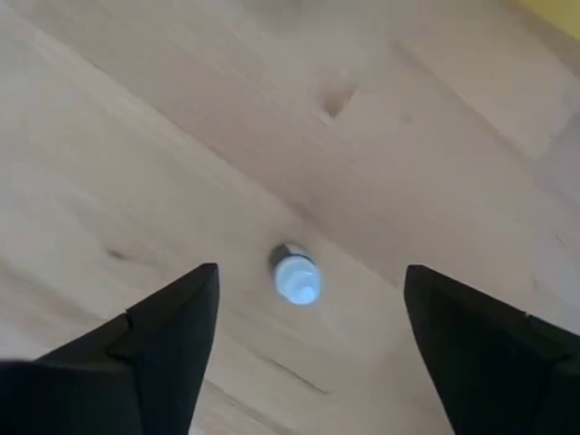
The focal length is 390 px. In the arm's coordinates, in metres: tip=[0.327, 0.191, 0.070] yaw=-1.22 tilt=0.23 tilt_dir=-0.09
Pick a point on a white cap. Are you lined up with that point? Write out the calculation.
White cap: at (296, 273)
Where the gripper would land: (285, 229)
Offset right in the image ≈ 0.000 m
Offset up in the image ≈ -0.011 m
Image right, in the arm's axes = (cos(yaw), sin(yaw)) = (cos(-1.22), sin(-1.22)) = (0.344, -0.939)
Image up, in the arm's axes = (-sin(yaw), cos(yaw)) = (0.939, 0.344)
Move = offset right * image right + offset up * image up = 0.000 * (0.344, -0.939) + (-0.011) * (0.939, 0.344) = (-0.010, -0.004) m
Target = tip + move = (0.327, 0.191) + (-0.010, -0.004) = (0.317, 0.187) m
Length of the move = sqrt((-0.010)^2 + (-0.004)^2) = 0.011 m
Lined up (within 0.02 m)? 0.011 < 0.02, so yes
